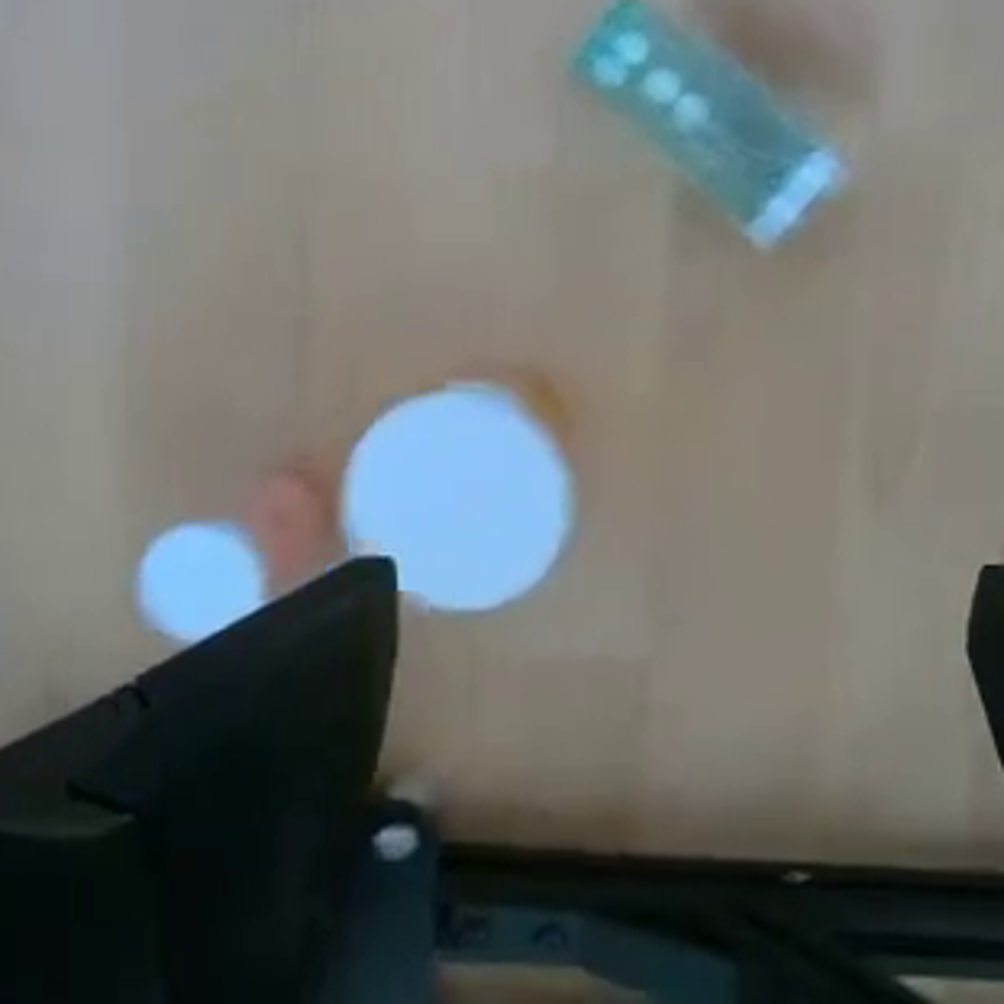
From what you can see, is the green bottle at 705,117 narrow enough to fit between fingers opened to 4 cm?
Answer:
Yes
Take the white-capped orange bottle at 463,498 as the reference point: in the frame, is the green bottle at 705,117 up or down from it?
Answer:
Up
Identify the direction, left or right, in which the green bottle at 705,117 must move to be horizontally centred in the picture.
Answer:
Left
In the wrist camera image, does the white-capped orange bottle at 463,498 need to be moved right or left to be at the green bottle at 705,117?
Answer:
Right
